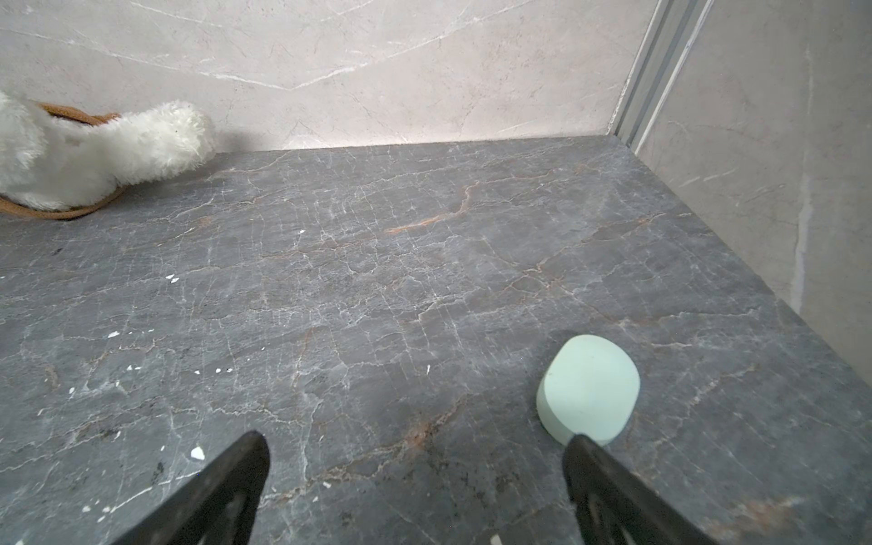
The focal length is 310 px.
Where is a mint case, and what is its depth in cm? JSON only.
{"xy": [589, 389], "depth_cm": 16.0}
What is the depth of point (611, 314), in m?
0.220
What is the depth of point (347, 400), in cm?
18.5
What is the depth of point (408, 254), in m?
0.266
